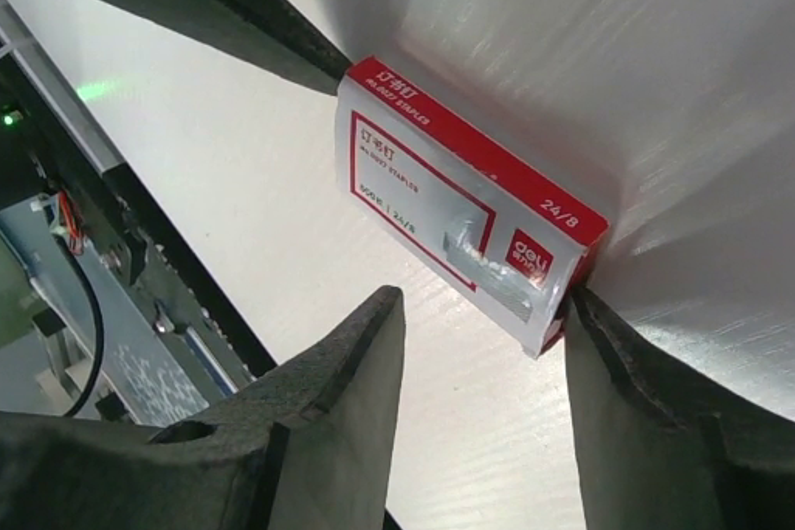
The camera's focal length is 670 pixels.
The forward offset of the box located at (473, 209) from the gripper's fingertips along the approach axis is 8mm.
